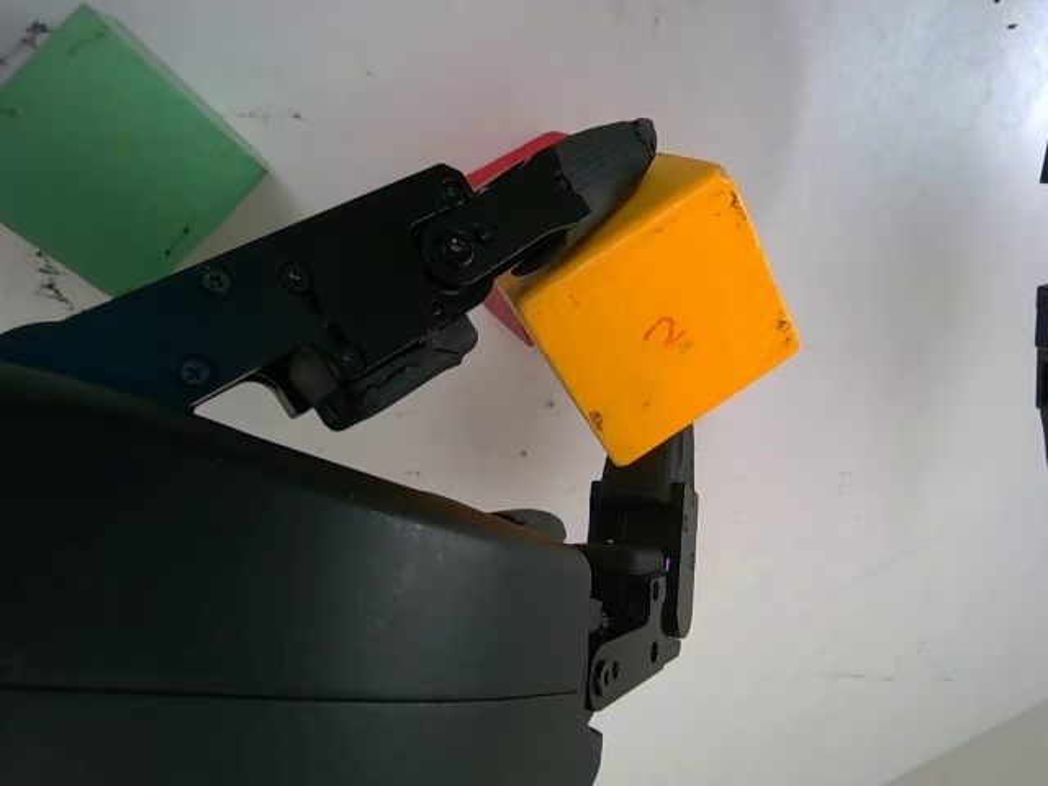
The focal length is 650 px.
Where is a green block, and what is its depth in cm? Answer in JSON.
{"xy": [107, 146], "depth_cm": 14.0}
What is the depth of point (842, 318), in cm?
32.7
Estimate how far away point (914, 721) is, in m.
0.594
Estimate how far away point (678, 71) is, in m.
0.236
